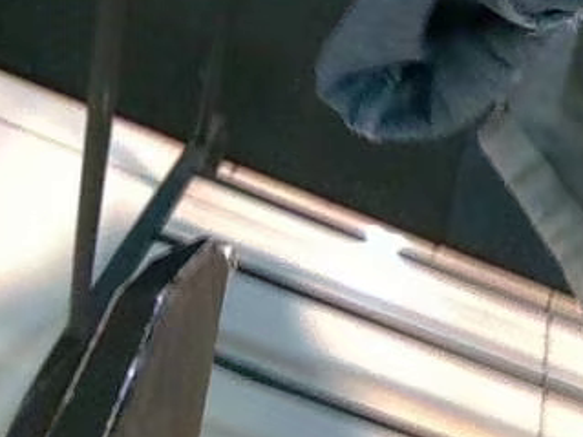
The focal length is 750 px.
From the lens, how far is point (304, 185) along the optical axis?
0.995 m

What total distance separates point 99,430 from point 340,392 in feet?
2.557

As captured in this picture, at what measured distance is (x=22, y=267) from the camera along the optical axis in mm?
847

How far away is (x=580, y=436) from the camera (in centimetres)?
85.9

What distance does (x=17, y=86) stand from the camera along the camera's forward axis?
98.4 centimetres

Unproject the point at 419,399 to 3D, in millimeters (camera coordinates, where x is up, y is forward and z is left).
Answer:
(-203, 846, -145)

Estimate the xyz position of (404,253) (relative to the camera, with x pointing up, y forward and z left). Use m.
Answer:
(-0.044, 0.959, -0.147)

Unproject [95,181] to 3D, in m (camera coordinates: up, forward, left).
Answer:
(0.036, 0.733, 0.182)

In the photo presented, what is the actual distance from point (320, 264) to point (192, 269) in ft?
2.713

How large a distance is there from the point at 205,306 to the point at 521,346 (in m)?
0.877

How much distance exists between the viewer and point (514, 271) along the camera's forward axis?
0.988 m

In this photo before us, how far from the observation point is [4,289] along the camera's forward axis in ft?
2.723

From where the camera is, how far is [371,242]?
3.140 feet

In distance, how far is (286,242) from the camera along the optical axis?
931 millimetres

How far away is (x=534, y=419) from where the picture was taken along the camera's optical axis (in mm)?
861
